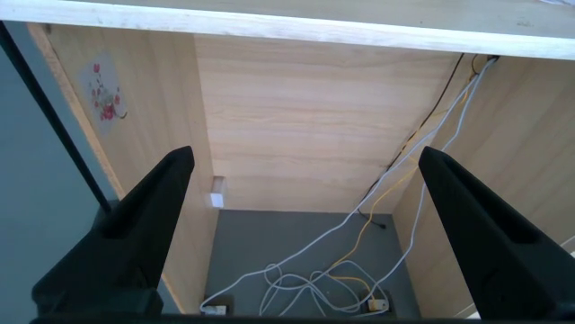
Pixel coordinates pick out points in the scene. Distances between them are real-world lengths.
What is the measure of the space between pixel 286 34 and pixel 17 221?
1481 mm

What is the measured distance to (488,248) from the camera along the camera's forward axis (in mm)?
90

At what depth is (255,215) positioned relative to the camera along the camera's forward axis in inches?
46.88

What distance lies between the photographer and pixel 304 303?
39.95 inches

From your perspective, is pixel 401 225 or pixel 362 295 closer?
pixel 362 295

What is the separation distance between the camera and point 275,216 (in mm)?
1196

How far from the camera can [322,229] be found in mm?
1181

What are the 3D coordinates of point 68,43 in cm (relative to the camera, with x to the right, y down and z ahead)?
(-20.8, -11.9, 28.2)

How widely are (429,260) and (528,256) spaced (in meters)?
1.025

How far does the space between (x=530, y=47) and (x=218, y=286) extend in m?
1.016

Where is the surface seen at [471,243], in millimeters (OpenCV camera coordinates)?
(58, 23, 98)

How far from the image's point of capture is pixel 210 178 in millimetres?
990

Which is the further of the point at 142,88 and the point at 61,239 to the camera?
the point at 61,239

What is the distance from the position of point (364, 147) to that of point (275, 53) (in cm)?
42.3

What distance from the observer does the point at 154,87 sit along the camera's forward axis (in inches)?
19.21

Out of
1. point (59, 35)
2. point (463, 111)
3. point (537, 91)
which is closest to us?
point (59, 35)

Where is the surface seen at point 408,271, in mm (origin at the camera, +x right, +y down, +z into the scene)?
(430, 367, 1109)

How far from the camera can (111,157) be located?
1.195ft

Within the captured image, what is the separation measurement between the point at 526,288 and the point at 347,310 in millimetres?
1044

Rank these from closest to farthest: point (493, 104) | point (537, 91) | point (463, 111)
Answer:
point (537, 91) < point (493, 104) < point (463, 111)

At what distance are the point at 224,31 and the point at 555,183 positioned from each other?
2.250 feet

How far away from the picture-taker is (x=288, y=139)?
95.0cm

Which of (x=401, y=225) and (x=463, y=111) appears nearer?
(x=463, y=111)
